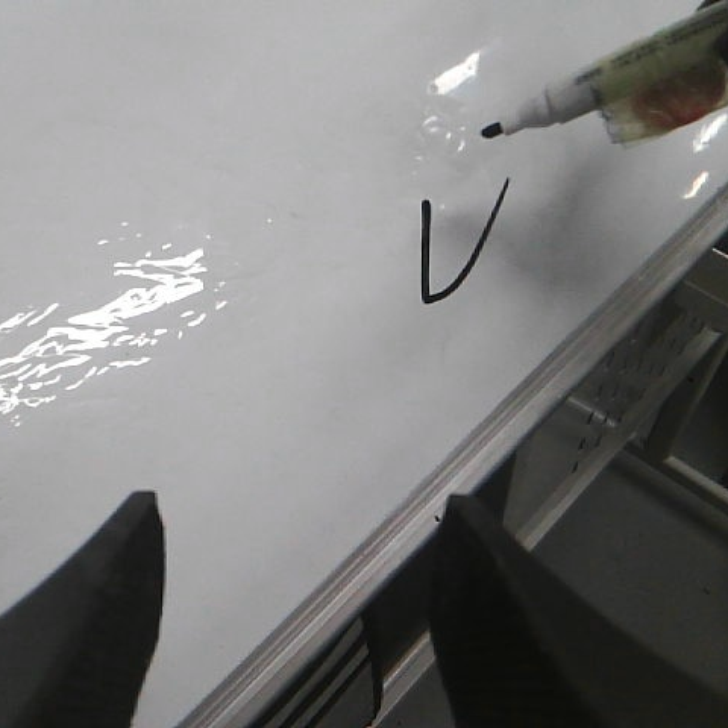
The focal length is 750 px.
**How far must I push the gripper forward so the fingertips line up with the marker at pixel (x=721, y=53)?**
Roughly 14.4 centimetres

**From the camera's perspective on the wrist, up or down to point at the marker at pixel (x=721, y=53)?**
Up

**Does the marker at pixel (x=721, y=53) lie left or right of the jaws?**
Right

**You're trying to reach the whiteboard at pixel (x=119, y=228). Move left or right?**
Left

**what is distance of the whiteboard at pixel (x=119, y=228) to the camera**
Roughly 25.3 centimetres

**Along the hand's up/down axis, how far is the whiteboard at pixel (x=119, y=228) from the gripper's pointing line?**
1.6 centimetres up

